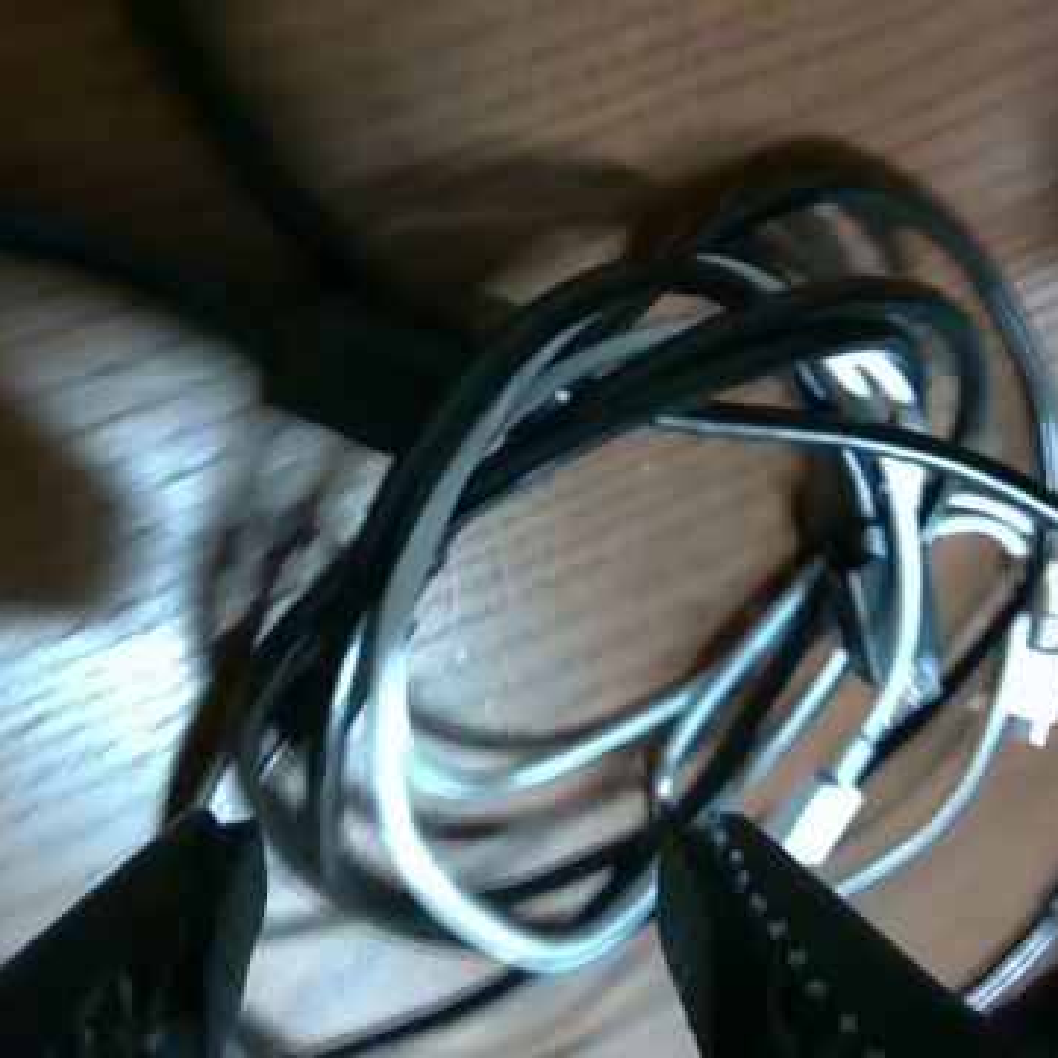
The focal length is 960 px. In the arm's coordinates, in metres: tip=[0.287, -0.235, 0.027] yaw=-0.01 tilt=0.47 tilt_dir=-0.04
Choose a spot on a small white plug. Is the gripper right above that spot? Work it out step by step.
Small white plug: at (818, 812)
Going straight down, the gripper lands at: (381, 745)
Offset right in the image ≈ 0.091 m
Offset up in the image ≈ -0.056 m
Image right, in the arm's axes = (cos(yaw), sin(yaw)) = (cos(-0.01), sin(-0.01)) = (1.000, -0.010)
Image up, in the arm's axes = (-sin(yaw), cos(yaw)) = (0.010, 1.000)
Move = offset right · image right + offset up · image up = 0.091 · (1.000, -0.010) + (-0.056) · (0.010, 1.000) = (0.090, -0.057) m
Goal = tip + move = (0.287, -0.235) + (0.090, -0.057) = (0.377, -0.292) m
Length of the move = √(0.090² + (-0.057)²) = 0.107 m
Lined up (within 0.02 m)? 0.107 ≥ 0.02, so no
